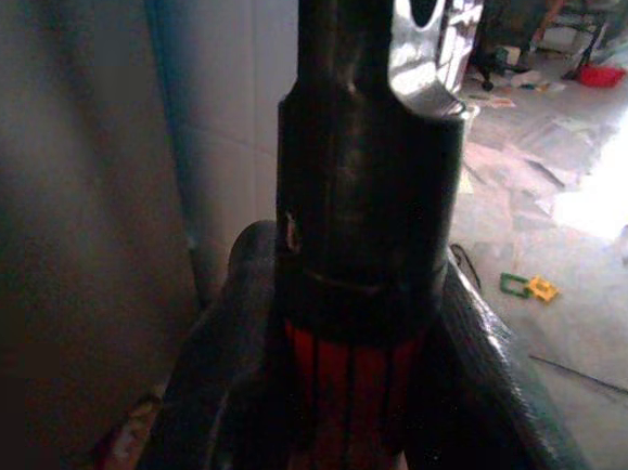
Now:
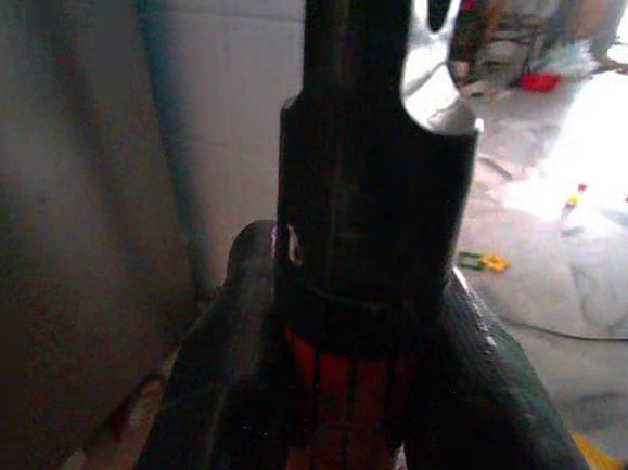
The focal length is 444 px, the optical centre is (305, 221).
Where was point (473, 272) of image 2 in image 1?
[517, 300]
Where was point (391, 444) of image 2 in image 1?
on the gripper
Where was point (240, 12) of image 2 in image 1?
out of view
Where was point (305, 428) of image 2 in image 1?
on the gripper
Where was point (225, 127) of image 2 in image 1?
[243, 119]
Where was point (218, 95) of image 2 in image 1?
[237, 80]
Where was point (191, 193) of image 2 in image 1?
[199, 191]
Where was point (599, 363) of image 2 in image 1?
out of view
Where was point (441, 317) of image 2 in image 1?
on the gripper
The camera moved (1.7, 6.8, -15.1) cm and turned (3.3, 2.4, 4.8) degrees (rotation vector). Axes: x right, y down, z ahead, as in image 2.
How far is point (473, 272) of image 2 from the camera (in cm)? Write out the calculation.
Same point in image 1: (517, 300)
Lens distortion: small
With the camera's turn undone = (517, 300) rotated by (-3.3, -2.4, -4.8) degrees = (504, 308)
Disparity in y = 308 - 272 = 36 px
Pixels from centre = 308 - 221 = 87 px
Depth = (focal length × move down - pixels from centre × move ahead) / disparity = (444 × 6.8 - 87 × (-15.1)) / 36 = (3019.2 - (-1313.7)) / 36 = 4332.9 / 36 = 120.4 cm
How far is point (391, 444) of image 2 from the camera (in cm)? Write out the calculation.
Same point in image 1: it moves with the camera, so can't triangulate
Estimated depth ≈ 7.1 cm
